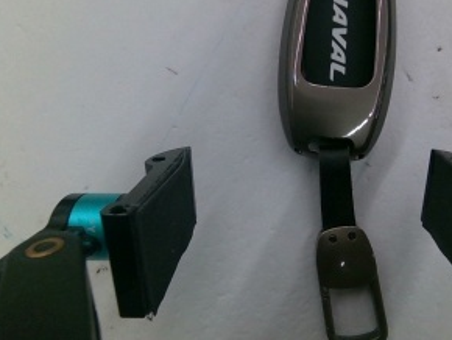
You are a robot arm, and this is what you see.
### What's the distance between the fob at x=339, y=28 and the black strap at x=334, y=152?
4.4 cm

### Ignore everything else; how wide is the black strap at x=334, y=152?
1.1 cm

### Please, the length of the black strap at x=334, y=152?
2.8 cm

